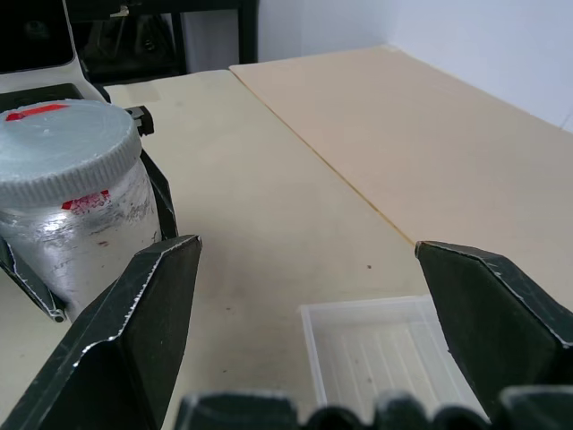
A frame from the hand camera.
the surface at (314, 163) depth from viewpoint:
16 in
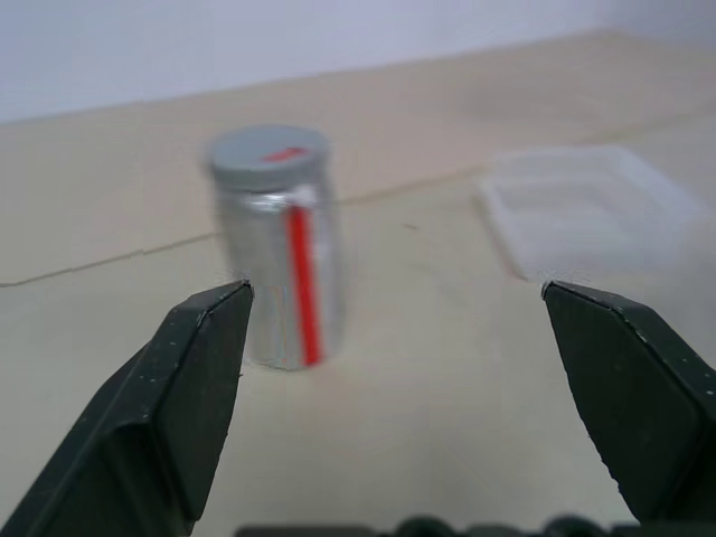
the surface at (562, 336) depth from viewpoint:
4 in
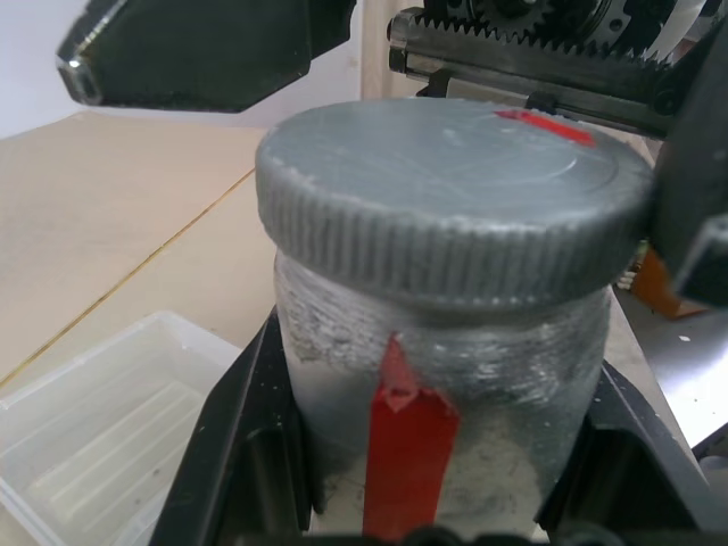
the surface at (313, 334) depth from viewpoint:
2 in
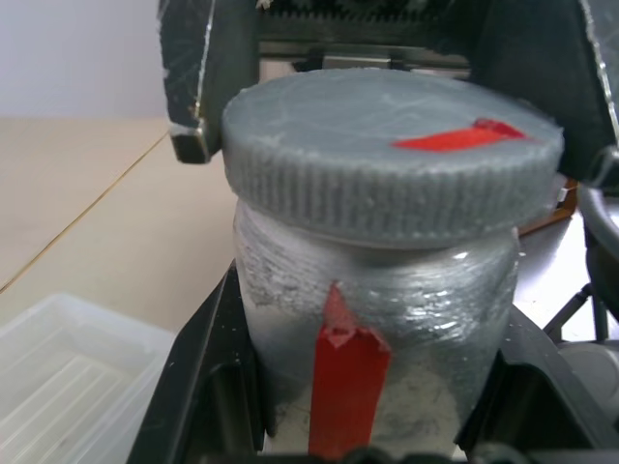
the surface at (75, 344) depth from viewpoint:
9 in
